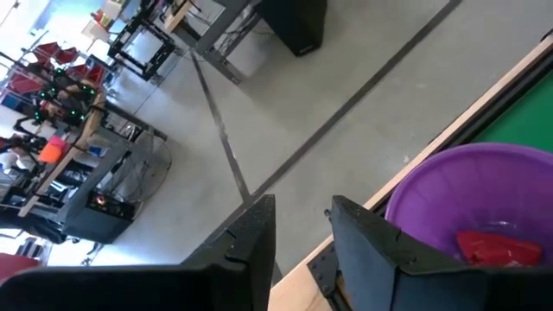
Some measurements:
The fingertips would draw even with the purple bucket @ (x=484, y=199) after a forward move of 182 mm.
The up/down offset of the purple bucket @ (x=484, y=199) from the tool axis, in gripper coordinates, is 94 mm down.
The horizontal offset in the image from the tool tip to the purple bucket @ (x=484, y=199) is 220 mm right.
